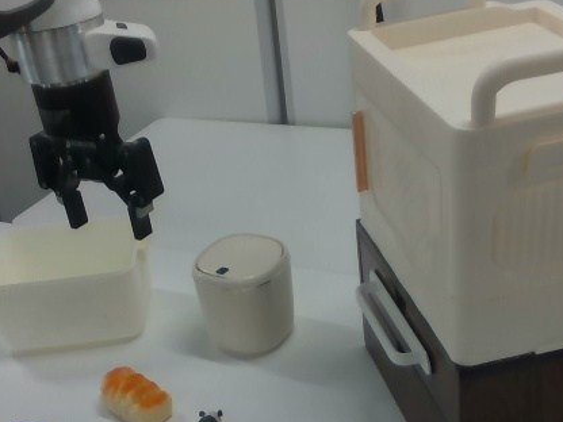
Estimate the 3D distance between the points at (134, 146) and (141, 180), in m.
0.032
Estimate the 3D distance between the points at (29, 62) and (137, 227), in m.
0.186
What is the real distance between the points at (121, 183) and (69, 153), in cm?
6.1
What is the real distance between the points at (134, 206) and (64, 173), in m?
0.086
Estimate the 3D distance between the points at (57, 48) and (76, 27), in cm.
2.5
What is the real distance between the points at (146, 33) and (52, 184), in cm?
20.4
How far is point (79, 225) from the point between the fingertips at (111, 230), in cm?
4.4
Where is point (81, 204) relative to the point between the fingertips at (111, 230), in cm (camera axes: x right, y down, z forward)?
-3.5, -2.9, 1.8
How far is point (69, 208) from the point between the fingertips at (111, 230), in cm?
5.1
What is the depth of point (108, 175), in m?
0.805
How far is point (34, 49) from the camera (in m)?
0.733
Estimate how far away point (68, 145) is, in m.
0.821
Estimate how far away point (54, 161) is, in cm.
86.6
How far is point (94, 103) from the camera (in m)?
0.771
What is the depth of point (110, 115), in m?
0.789
